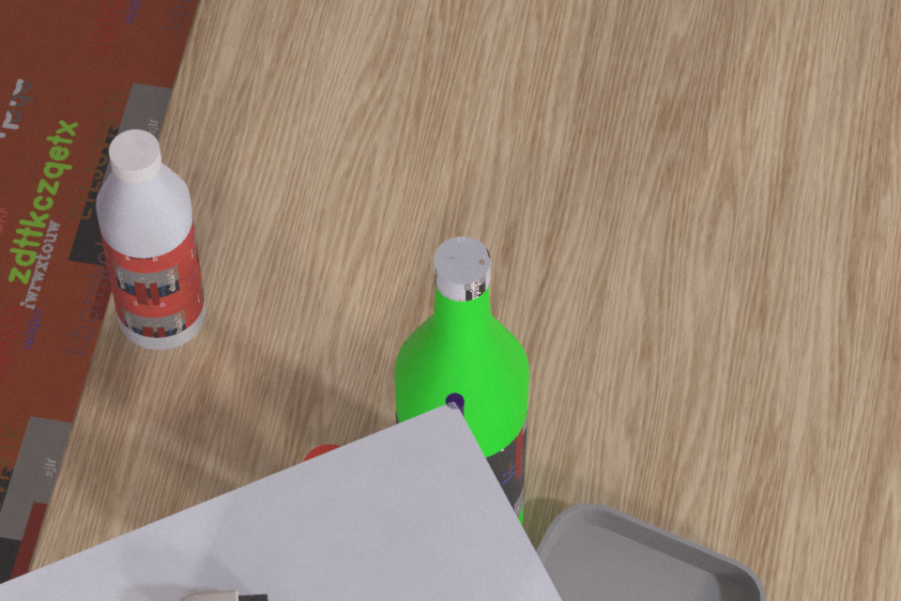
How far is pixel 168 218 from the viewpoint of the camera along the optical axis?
1682mm

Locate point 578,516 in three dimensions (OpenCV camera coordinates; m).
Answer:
(0.079, 0.132, 1.708)

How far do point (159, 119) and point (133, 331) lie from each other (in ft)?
2.981

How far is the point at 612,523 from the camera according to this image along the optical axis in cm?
171.0

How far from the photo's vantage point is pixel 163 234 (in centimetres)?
168.5

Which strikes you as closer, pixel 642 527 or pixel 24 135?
pixel 642 527

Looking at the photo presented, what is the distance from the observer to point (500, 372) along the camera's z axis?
153.6 cm

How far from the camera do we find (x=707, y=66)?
6.272 feet

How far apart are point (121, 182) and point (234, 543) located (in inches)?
21.48

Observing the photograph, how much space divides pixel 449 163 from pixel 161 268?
24.7 cm

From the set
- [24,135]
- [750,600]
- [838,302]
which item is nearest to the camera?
[750,600]

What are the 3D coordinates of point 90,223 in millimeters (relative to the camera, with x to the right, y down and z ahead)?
(-336, -72, 2602)

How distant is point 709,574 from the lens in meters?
1.703

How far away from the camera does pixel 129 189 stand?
5.458 feet

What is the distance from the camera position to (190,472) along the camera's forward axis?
174.4cm

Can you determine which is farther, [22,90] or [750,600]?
[22,90]

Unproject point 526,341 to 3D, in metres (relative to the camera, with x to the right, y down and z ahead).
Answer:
(0.049, 0.026, 1.795)

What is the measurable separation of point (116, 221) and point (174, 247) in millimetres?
42

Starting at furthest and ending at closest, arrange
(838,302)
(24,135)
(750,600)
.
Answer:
1. (24,135)
2. (838,302)
3. (750,600)

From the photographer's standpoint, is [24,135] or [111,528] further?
[24,135]

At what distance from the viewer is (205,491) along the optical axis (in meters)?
1.737

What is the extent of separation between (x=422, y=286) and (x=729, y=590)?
0.290m

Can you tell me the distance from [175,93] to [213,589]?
0.803 m
